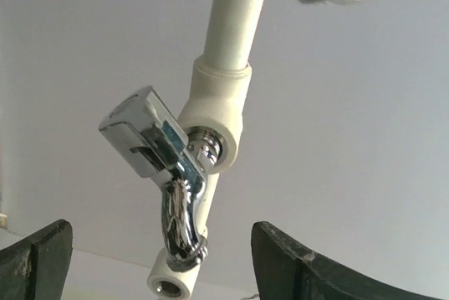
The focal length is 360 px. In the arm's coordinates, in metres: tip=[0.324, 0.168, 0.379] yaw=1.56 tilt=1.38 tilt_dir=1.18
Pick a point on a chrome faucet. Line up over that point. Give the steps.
Chrome faucet: at (169, 155)
Spot straight below the gripper: (159, 225)
Error right in the image ≈ 0.028 m
Error up in the image ≈ 0.007 m
Image right, in the arm's axes = (cos(yaw), sin(yaw)) = (cos(1.56), sin(1.56)) = (0.011, 1.000)
Image up, in the arm's axes = (-sin(yaw), cos(yaw)) = (-1.000, 0.011)
Move = error right · image right + error up · image up = 0.028 · (0.011, 1.000) + 0.007 · (-1.000, 0.011) = (-0.007, 0.028) m
Target = tip + move = (0.324, 0.168) + (-0.007, 0.028) = (0.317, 0.196) m
Length of the move = √((-0.007)² + 0.028²) = 0.029 m
Lined up to begin with (within 0.02 m)? 0.029 ≥ 0.02, so no
